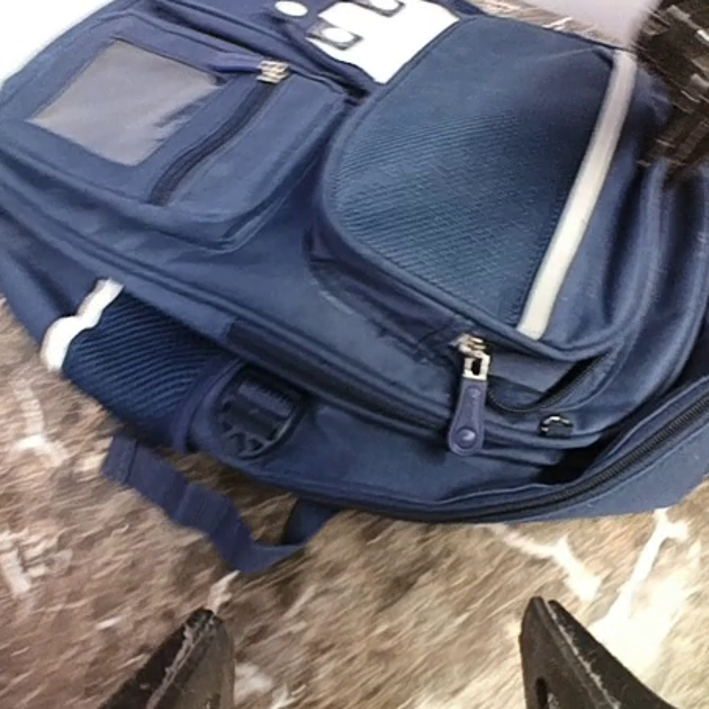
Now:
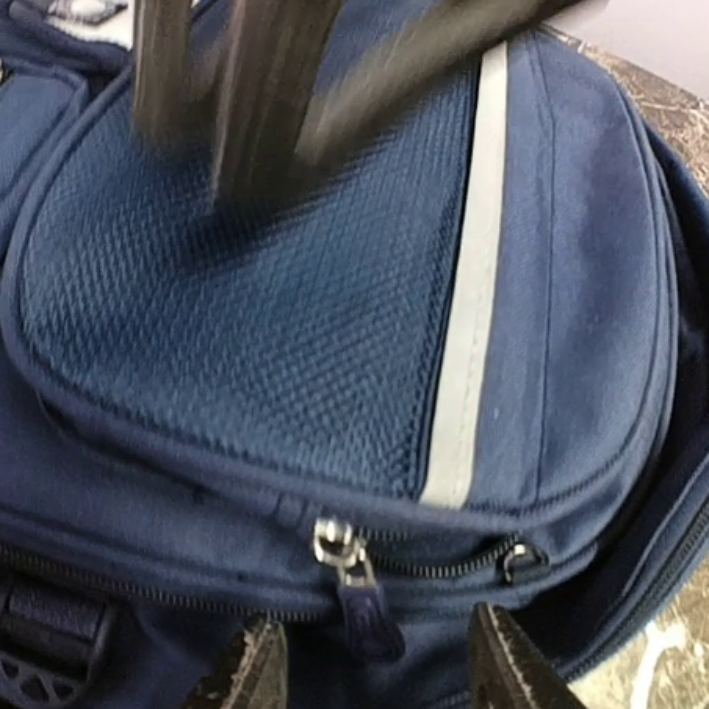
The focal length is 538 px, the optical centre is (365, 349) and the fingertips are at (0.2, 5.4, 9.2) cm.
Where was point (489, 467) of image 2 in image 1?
[554, 324]
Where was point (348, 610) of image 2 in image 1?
[463, 395]
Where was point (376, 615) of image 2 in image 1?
[478, 405]
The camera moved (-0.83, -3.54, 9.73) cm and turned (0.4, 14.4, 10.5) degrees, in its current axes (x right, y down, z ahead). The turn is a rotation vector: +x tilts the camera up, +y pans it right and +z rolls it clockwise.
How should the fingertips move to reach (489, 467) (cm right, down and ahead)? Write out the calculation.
Same point in image 1: (554, 324)
Lens distortion: small
With the camera's turn undone = (554, 324) rotated by (-0.4, -14.4, -10.5) degrees = (405, 309)
Parallax in y = 309 − 467 = -158 px
Pixels from centre = 309 − 349 = -40 px
Depth = (focal length × move down − pixels from centre × move ahead) ÷ parallax = (538 × (-3.54) − (-40) × 9.73) ÷ (-158) = (-1904.52 − (-389.2)) ÷ (-158) = -1515.32 ÷ (-158) = 9.6 cm
Right of the camera = (x − centre x) × depth ÷ focal length = (489 − 365) × 9.6 ÷ 538 = 2.2 cm
Down from the camera = (y − centre y) × depth ÷ focal length = (467 − 349) × 9.6 ÷ 538 = 2.1 cm
From the fingertips = (right, down, depth) − fingertips = (2.2, 2.1, 9.6) − (0.2, 5.4, 9.2) = (2.0, -3.3, 0.4) cm
Between the fingers? no
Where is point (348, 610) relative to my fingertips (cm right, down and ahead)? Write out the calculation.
Same point in image 1: (463, 395)
Lens distortion: too large to triangulate
Estimated depth ≈ 10.4 cm
Right of the camera ≈ -0.3 cm
Down from the camera ≈ 5.5 cm
From the fingertips = (right, down, depth) − fingertips = (-0.3, 5.5, 10.4) − (0.2, 5.4, 9.2) = (-0.5, 0.1, 1.2) cm
Between the fingers? maybe
